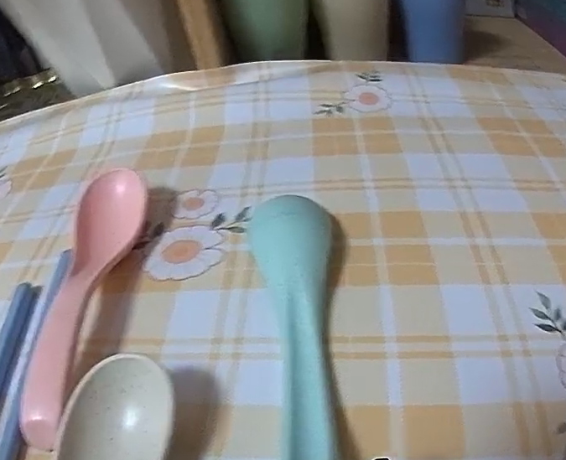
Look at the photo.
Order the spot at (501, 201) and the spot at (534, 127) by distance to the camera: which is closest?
spot at (501, 201)

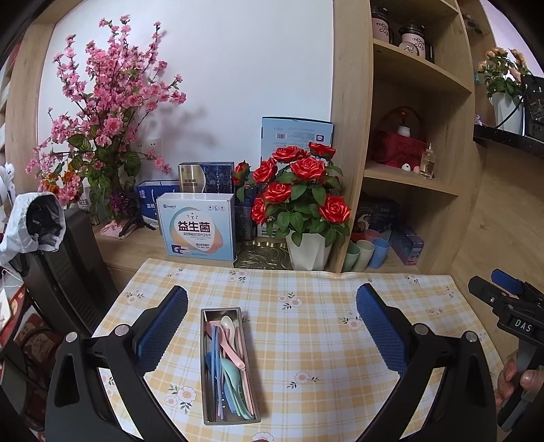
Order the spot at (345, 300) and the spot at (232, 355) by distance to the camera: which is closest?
spot at (232, 355)

